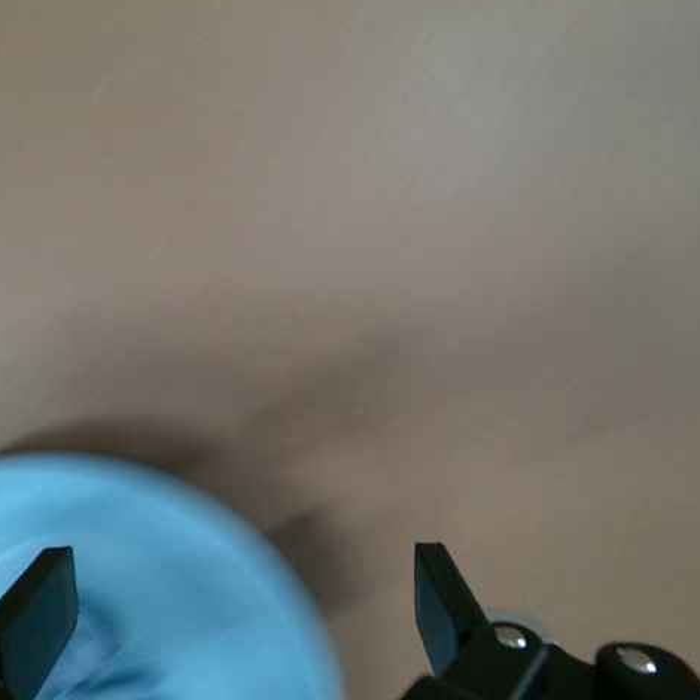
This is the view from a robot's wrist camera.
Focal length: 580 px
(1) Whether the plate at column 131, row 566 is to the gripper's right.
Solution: no
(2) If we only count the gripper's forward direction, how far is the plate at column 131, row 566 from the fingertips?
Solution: approximately 48 millimetres
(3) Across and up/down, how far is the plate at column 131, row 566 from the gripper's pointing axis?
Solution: left by 45 millimetres and down by 29 millimetres
